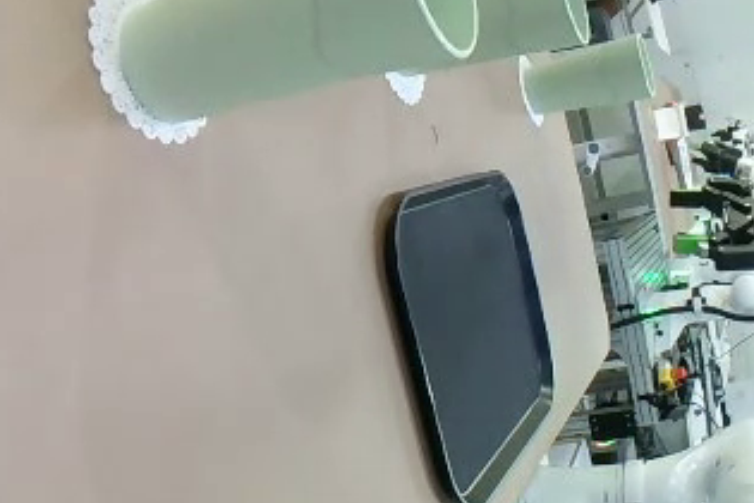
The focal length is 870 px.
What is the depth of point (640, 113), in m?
2.475
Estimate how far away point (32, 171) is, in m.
0.325
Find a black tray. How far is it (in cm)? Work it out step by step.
Location: (458, 255)
Edge pixels: (441, 185), (505, 473)
Size in the image = sqrt((505 - 441)^2 + (473 - 185)^2) = 295 px
Real size: about 26.2 cm
Distance from the camera = focal length * real size / size in the image = 870 * 26.2 / 295 = 77.3 cm
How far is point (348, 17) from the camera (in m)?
0.337
